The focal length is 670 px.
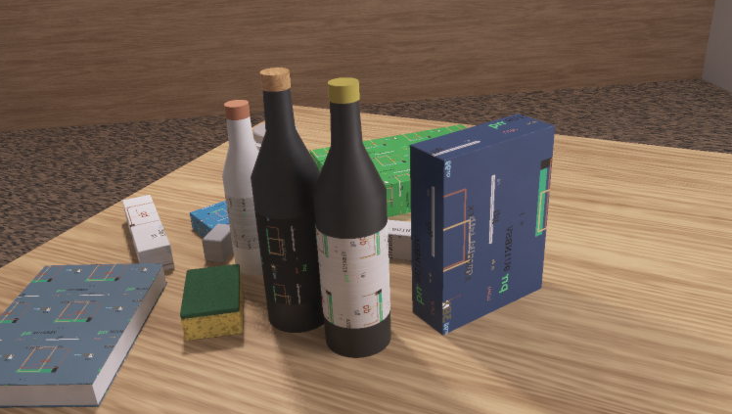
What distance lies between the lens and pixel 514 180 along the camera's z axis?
2.447 feet

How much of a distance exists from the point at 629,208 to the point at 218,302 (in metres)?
0.640

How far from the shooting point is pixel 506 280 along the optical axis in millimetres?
801

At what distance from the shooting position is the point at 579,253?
0.923m

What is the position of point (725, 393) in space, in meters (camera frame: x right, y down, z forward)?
(0.358, 0.186, 0.666)

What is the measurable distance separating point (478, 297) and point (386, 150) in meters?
0.429

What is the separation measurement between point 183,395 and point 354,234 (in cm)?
24.7

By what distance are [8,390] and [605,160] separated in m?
0.992

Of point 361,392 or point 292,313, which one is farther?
point 292,313

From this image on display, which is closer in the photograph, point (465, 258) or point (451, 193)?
point (451, 193)

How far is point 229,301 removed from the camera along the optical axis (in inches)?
30.93

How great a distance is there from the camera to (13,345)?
29.20 inches

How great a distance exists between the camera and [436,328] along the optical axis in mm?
776

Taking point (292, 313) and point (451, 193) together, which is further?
point (292, 313)

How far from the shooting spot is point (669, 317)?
0.783m

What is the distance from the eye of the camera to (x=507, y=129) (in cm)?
74.6

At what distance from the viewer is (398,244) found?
91.7 cm

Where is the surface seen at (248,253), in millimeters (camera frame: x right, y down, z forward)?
(-157, 61, 894)

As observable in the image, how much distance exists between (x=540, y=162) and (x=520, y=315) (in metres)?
0.184

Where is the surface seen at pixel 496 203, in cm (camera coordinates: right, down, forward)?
(14.5, -0.4, 74.2)

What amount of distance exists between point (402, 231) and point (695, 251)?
40.1 cm
